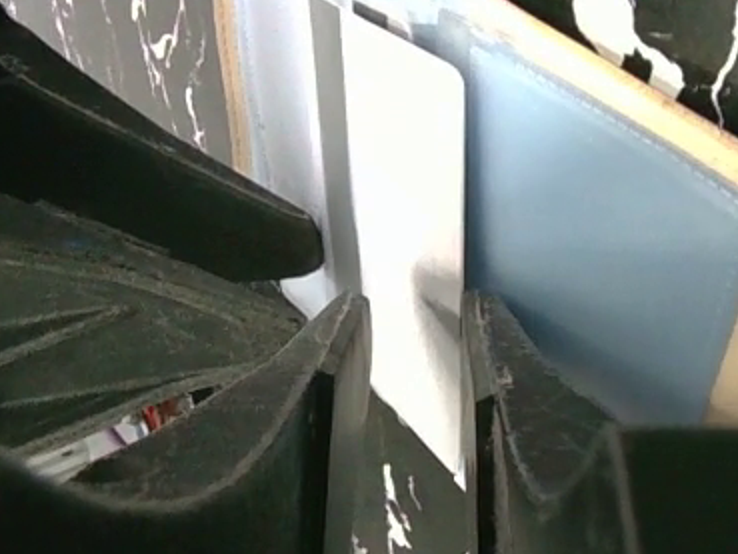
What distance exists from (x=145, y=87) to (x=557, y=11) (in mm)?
212

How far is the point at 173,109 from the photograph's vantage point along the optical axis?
286mm

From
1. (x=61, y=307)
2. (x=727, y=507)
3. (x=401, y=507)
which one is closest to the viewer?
(x=727, y=507)

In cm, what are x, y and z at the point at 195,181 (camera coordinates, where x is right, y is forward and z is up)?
(-3.5, 18.1, 2.0)

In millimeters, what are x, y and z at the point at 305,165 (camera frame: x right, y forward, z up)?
(-14, 195, 25)

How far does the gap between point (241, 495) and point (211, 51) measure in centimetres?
19.1

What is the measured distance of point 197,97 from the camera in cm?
26.3

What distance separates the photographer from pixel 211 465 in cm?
7.7

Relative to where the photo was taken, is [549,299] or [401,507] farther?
[401,507]

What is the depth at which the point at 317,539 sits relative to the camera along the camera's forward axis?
0.113m

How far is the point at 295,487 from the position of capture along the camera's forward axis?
0.098 meters

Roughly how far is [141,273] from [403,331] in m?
0.053

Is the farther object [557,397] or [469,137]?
[469,137]

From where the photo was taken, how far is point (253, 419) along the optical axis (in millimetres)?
90

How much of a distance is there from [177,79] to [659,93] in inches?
7.68

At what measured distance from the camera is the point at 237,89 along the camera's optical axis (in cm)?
21.5

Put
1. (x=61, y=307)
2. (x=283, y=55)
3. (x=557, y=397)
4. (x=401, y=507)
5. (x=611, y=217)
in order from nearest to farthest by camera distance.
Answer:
(x=557, y=397) < (x=611, y=217) < (x=61, y=307) < (x=283, y=55) < (x=401, y=507)

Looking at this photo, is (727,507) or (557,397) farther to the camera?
(557,397)

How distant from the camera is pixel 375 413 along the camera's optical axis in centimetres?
22.5

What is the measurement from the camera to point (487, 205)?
0.142 m

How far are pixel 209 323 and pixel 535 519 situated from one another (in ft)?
0.383

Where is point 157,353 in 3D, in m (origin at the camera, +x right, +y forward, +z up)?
(-0.040, 0.173, -0.014)

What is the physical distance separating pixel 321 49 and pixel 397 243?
1.63 inches
